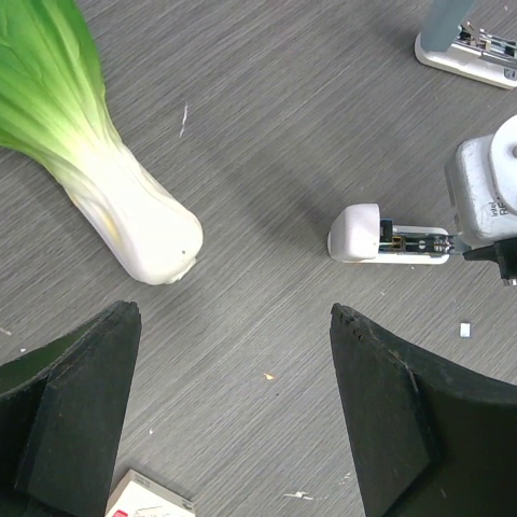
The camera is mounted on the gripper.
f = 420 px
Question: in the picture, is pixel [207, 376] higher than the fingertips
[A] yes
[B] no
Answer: B

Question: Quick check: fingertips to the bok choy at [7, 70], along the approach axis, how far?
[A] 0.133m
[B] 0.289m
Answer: A

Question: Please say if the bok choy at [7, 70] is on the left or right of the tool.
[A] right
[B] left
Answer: B

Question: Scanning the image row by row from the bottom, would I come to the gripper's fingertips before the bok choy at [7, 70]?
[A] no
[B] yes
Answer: B

